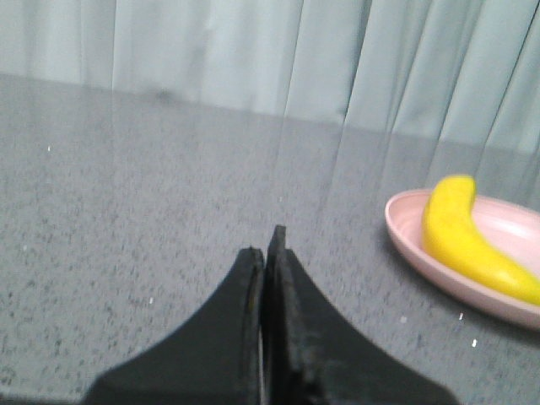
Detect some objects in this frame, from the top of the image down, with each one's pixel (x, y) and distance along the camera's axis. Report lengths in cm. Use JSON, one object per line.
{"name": "white curtain", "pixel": [465, 71], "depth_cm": 76.2}
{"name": "pink plate", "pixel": [513, 229], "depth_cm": 40.4}
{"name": "yellow banana", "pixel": [450, 235], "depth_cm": 30.3}

